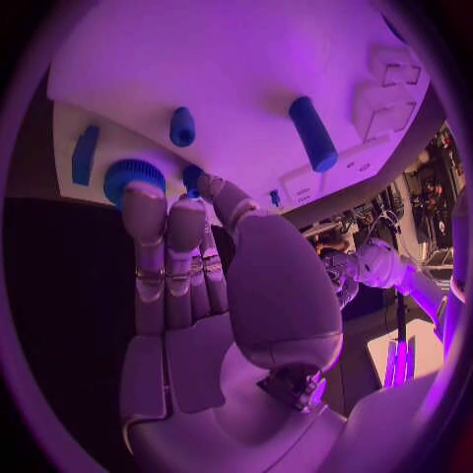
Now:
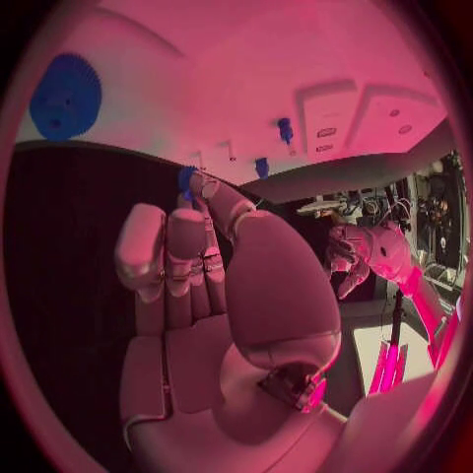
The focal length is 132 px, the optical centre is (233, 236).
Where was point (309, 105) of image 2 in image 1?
[288, 183]
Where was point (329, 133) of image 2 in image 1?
[305, 190]
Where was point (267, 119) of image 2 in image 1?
[262, 193]
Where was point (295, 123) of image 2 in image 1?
[281, 191]
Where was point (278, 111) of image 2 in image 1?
[269, 188]
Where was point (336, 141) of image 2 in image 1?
[312, 192]
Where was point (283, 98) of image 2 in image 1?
[271, 182]
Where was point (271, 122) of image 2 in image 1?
[265, 194]
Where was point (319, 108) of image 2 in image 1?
[295, 182]
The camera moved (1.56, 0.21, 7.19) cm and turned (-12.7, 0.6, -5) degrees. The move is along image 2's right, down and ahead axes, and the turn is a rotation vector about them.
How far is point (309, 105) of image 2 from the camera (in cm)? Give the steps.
Same point in image 1: (288, 183)
Lens distortion: too large to triangulate
Estimated depth ≈ 8.1 cm
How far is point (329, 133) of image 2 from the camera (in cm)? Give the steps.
Same point in image 1: (305, 190)
Lens distortion: too large to triangulate
Estimated depth ≈ 11.2 cm
